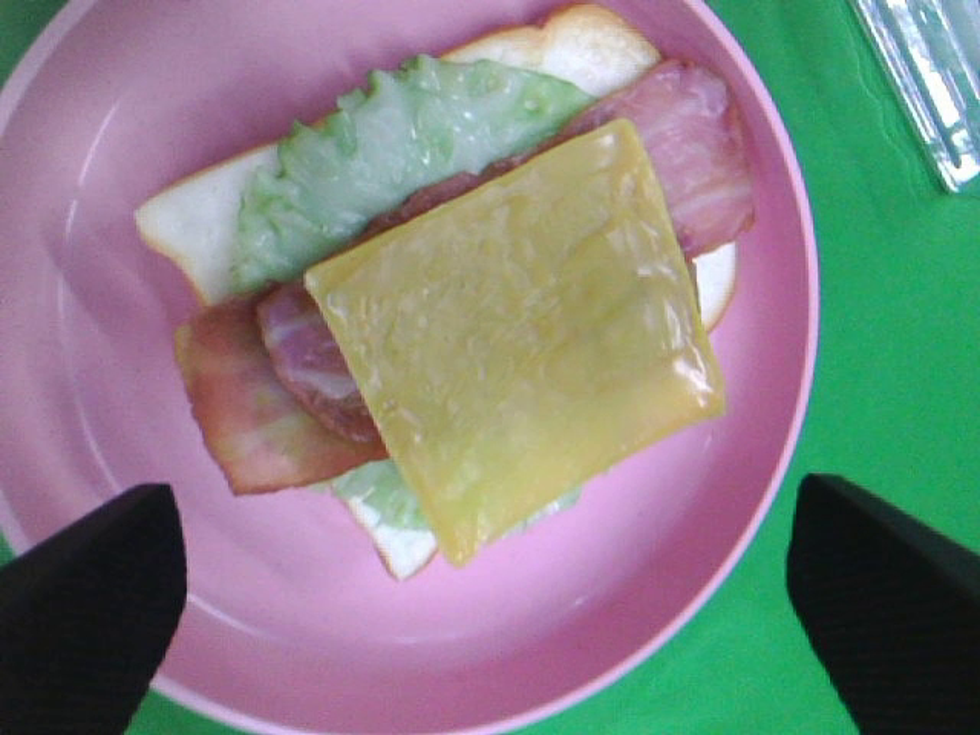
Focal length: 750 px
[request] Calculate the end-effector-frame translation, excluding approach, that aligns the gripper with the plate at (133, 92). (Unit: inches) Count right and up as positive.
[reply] -3.0, +2.5
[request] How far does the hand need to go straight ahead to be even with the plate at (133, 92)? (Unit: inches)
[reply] 3.0
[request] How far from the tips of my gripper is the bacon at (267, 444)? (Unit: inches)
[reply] 2.6
